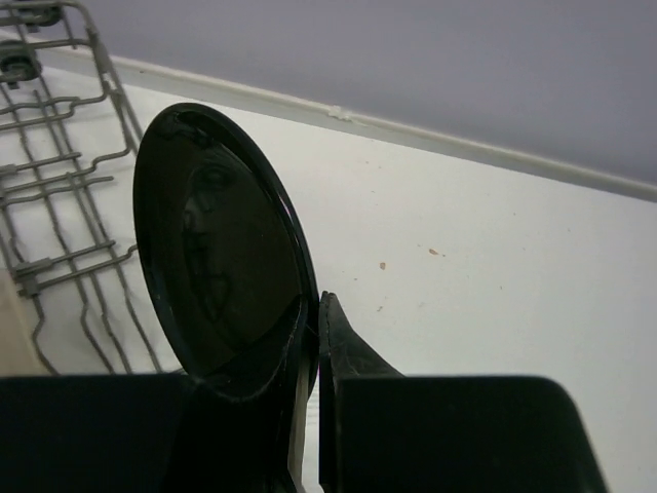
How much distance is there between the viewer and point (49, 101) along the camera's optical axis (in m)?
0.34

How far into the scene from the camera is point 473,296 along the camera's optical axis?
0.41 meters

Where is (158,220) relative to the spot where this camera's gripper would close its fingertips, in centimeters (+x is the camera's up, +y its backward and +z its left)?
(3.3, -4.7, 7.8)

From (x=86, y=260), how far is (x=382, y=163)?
29.2 cm

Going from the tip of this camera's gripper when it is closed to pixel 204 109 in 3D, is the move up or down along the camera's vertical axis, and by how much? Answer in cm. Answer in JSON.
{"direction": "up", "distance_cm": 7.3}

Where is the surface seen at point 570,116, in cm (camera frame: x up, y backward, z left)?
(15.0, -45.3, -27.1)

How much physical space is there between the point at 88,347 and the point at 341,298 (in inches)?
7.94

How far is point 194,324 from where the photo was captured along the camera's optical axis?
0.20 metres

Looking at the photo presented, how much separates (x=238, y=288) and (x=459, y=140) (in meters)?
0.40

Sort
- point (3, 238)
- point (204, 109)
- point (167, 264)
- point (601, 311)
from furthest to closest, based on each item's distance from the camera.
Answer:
point (601, 311), point (3, 238), point (167, 264), point (204, 109)

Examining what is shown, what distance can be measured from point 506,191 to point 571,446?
0.49 metres

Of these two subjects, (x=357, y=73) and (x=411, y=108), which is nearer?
(x=357, y=73)

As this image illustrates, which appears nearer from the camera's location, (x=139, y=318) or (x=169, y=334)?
(x=169, y=334)

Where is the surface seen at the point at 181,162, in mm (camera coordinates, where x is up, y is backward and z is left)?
(37, -173, 64)

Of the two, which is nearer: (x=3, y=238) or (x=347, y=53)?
(x=3, y=238)

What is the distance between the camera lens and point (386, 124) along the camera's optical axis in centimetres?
46.3

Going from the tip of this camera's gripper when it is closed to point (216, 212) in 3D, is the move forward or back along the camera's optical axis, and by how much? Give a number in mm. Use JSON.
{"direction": "forward", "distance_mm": 23}

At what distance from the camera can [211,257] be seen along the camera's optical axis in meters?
0.18

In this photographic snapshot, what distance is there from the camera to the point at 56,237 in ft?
1.02

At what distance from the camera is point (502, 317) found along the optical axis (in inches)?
16.19

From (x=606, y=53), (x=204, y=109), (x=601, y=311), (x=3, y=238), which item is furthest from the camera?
(x=601, y=311)

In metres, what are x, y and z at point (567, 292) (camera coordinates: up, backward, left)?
(-0.048, -0.450, -0.265)

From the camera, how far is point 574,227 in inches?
19.34

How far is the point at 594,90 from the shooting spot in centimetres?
41.6

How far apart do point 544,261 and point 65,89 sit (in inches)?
20.16

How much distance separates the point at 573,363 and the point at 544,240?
0.452 feet

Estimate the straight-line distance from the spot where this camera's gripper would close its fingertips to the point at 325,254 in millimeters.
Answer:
229
